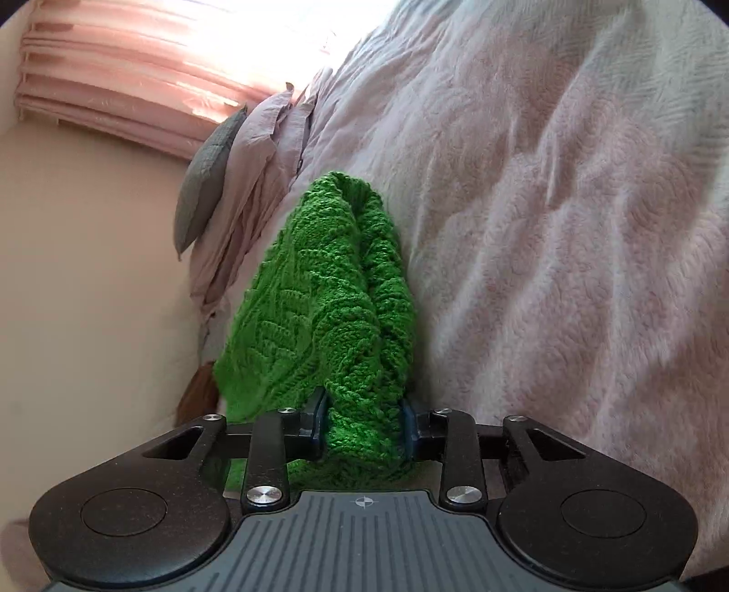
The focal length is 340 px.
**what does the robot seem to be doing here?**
handling a garment on a bed

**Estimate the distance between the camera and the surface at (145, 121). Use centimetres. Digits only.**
158.9

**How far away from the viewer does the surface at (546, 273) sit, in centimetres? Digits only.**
12.7

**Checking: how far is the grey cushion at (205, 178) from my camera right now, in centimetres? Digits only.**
79.9

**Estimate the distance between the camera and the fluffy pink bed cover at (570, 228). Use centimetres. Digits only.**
11.9

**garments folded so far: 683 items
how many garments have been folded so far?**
683 items

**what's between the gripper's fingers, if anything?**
a green knitted piece of fabric is between the fingers.

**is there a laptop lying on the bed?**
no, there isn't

